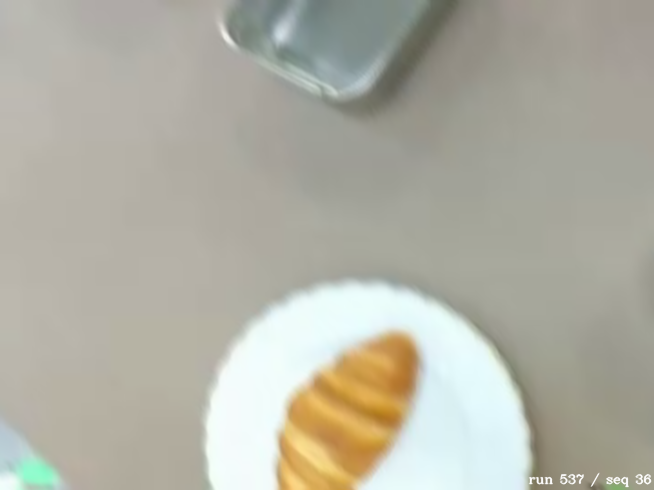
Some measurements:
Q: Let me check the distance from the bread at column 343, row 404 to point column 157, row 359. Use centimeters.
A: 17 cm.
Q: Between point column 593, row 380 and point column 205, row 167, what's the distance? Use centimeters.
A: 31 cm.
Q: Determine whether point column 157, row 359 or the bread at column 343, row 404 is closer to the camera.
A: The bread at column 343, row 404.
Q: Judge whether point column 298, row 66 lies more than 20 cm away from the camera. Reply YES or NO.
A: YES.
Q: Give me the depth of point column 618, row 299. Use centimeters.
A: 37 cm.
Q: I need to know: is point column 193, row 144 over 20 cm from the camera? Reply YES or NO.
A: YES.
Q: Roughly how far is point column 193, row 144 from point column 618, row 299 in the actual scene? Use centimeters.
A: 33 cm.
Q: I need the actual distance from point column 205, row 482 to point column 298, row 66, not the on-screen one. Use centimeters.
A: 31 cm.
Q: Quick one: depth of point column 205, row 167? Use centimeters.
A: 49 cm.
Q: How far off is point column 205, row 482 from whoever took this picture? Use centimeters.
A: 46 cm.
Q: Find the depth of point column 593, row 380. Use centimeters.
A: 37 cm.
